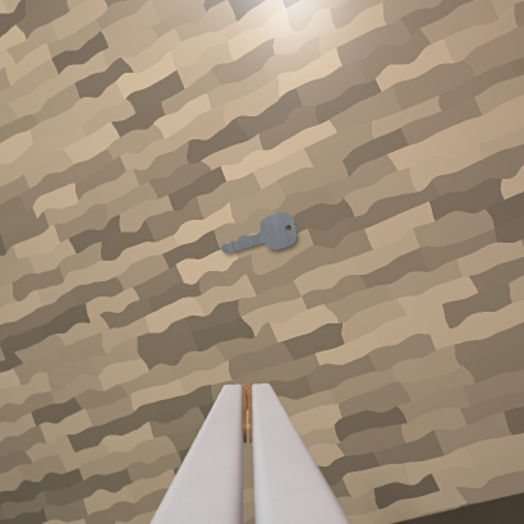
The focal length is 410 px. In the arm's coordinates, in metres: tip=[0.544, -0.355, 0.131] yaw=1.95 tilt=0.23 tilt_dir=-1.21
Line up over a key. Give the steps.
Key: at (267, 234)
Spot straight below the gripper: (290, 294)
Error right in the image ≈ -0.015 m
Error up in the image ≈ 0.041 m
Image right, in the arm's axes = (cos(yaw), sin(yaw)) = (cos(1.95), sin(1.95)) = (-0.370, 0.929)
Image up, in the arm's axes = (-sin(yaw), cos(yaw)) = (-0.929, -0.370)
Move = error right × image right + error up × image up = -0.015 × (-0.370, 0.929) + 0.041 × (-0.929, -0.370) = (-0.033, -0.029) m
Target = tip + move = (0.544, -0.355) + (-0.033, -0.029) = (0.511, -0.384) m
Distance to move = √((-0.033)² + (-0.029)²) = 0.044 m
Lined up before moving (within 0.02 m)? 0.044 ≥ 0.02, so no
